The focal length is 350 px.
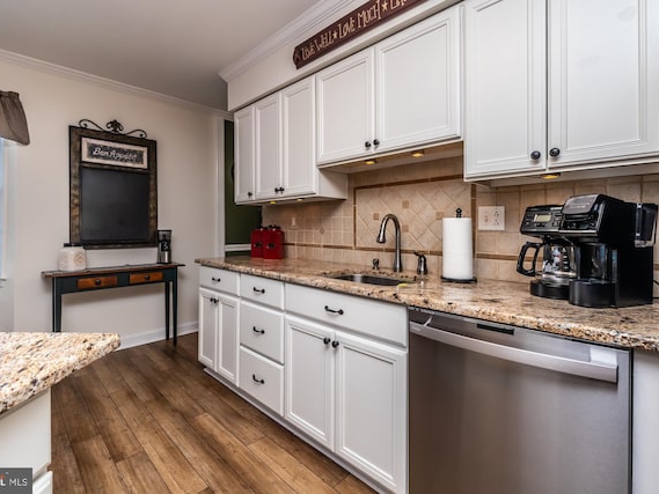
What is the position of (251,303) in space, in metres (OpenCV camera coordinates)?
(-0.50, 0.37, 2.27)

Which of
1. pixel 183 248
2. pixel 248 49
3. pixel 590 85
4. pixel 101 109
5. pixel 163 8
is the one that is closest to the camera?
pixel 590 85

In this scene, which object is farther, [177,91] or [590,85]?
[177,91]

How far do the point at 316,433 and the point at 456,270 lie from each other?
3.57ft

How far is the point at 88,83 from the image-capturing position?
10.6 ft

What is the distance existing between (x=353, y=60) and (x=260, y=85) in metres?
0.98

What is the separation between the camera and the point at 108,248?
329 cm

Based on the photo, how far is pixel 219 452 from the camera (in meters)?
1.86

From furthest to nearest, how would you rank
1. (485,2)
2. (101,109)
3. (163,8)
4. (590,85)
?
1. (101,109)
2. (163,8)
3. (485,2)
4. (590,85)

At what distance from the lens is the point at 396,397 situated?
4.80 feet

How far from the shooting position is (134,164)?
11.4 ft

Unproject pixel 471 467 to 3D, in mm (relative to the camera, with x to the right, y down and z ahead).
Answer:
(486, 756, 1220)

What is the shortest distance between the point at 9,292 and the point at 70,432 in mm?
1570

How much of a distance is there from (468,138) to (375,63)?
0.74 m

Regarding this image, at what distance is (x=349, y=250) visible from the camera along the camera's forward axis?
260cm

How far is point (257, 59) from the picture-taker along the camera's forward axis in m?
2.76

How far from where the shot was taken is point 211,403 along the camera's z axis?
239 centimetres

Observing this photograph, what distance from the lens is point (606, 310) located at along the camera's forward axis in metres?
1.13

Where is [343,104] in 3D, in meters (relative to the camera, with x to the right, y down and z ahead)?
(0.08, -0.87, 2.15)

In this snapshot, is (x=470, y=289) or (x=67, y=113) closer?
(x=470, y=289)

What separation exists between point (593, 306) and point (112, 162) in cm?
376

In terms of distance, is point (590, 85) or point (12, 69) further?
point (12, 69)

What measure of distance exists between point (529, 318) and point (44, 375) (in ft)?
3.88
